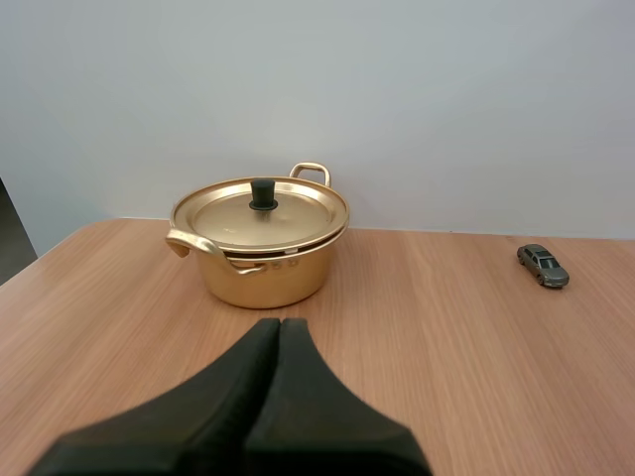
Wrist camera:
Query: farther from camera: the spot at <435, 453> than the spot at <544, 34>? Yes or no?
Result: No
Query: How far from the camera would you say the spot at <202, 80> is? I need it in cm.
Result: Approx. 43 cm
Query: Please tell me the depth of the spot at <238, 202> as seen from the camera. I need it in cm.
Result: Approx. 39 cm
Query: What distance separates the spot at <150, 197> from the camera? I need it in cm.
Result: Approx. 51 cm
Query: I'd like the distance from the camera to the spot at <171, 271>. I need it in cm.
Result: Approx. 41 cm
